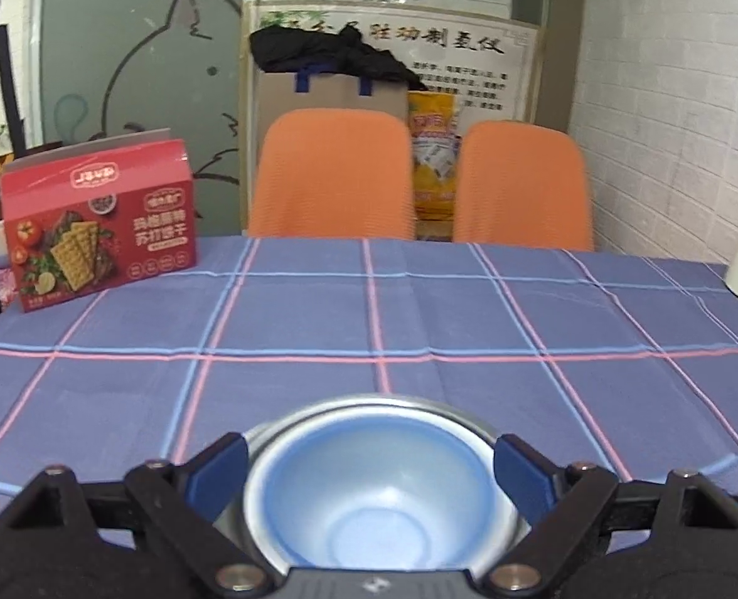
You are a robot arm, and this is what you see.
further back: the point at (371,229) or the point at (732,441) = the point at (371,229)
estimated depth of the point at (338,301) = 479 mm
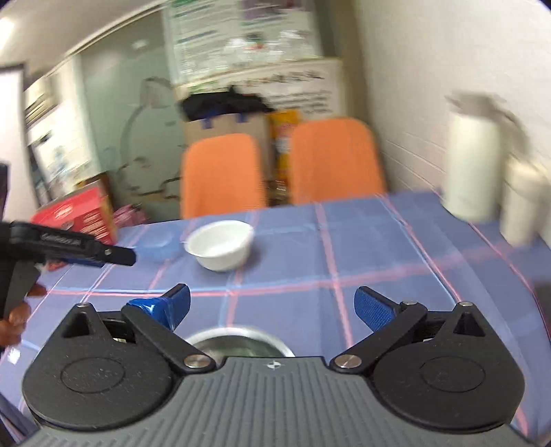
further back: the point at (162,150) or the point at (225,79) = the point at (162,150)
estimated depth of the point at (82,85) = 1279 mm
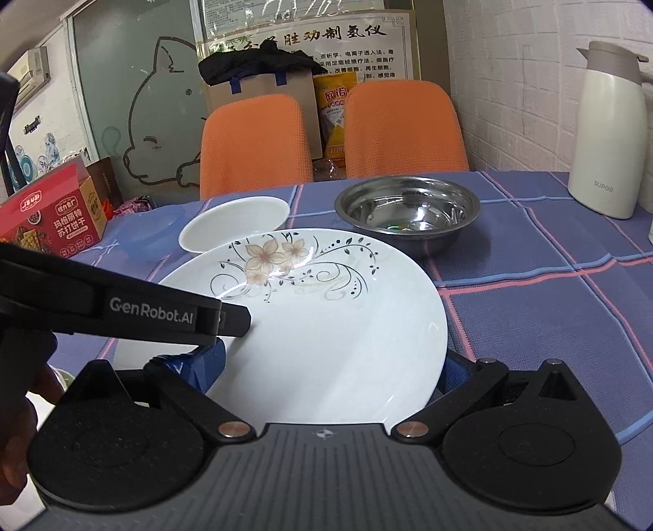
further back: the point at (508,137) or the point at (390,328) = the point at (508,137)
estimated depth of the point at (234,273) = 194 mm
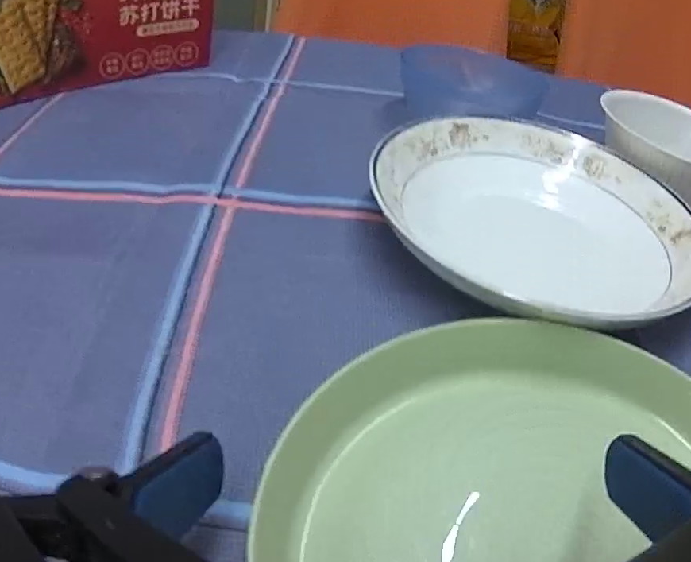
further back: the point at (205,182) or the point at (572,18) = the point at (572,18)
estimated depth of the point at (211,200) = 288 mm
